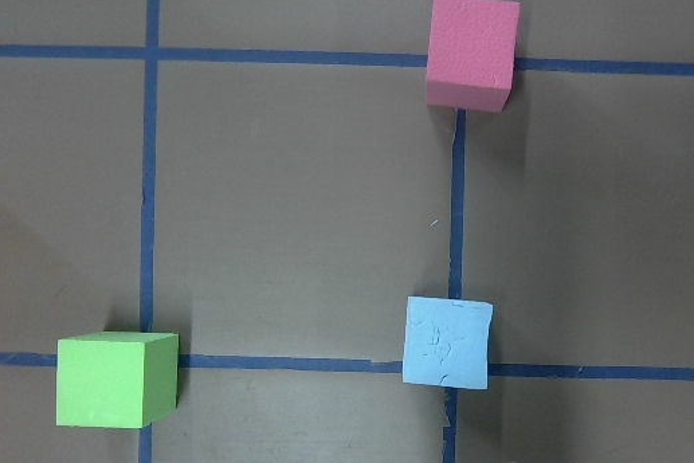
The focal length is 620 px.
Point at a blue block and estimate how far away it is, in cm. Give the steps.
Location: (447, 329)
Edges: (444, 385), (450, 299)
Span in the image = √((450 - 444)² + (385 - 299)²) = 86 px
Physical span ≈ 5.9 cm
Distance = focal length × physical span / span in the image = 620 × 5.9 / 86 = 42.5 cm
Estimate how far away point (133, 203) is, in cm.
48.2
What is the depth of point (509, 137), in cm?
48.2
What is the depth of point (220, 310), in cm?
48.5
